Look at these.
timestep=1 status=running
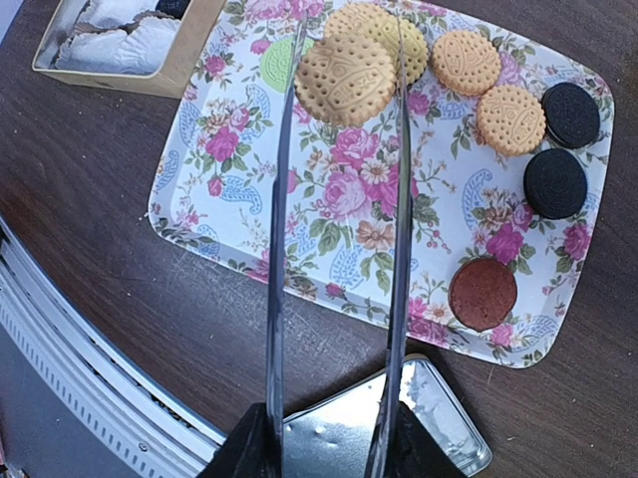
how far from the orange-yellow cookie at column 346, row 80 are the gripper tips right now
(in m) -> It measures 0.135 metres.
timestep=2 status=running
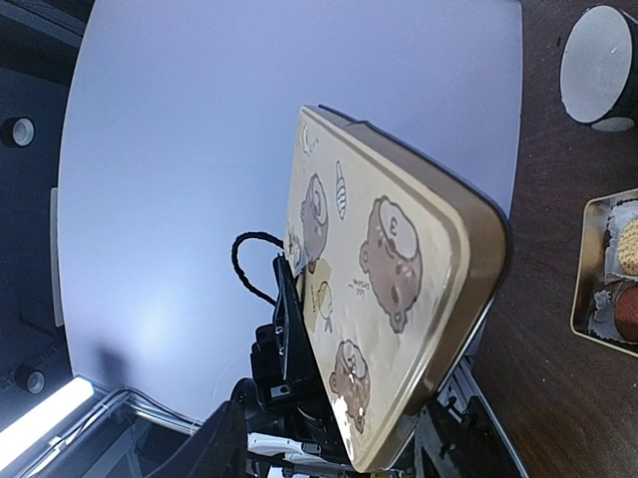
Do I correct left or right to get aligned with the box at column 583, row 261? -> Right, judging by the image.
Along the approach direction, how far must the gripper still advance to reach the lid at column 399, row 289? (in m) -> The lid at column 399, row 289 is 0.009 metres ahead.
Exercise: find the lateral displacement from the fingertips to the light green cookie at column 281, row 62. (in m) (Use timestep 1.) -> 0.031 metres to the left to line up with the light green cookie at column 281, row 62.
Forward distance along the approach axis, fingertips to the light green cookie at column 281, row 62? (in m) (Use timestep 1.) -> I'd say 0.176 metres.
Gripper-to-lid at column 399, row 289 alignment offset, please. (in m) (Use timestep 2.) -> Roughly 0.017 metres to the right and 0.041 metres up.
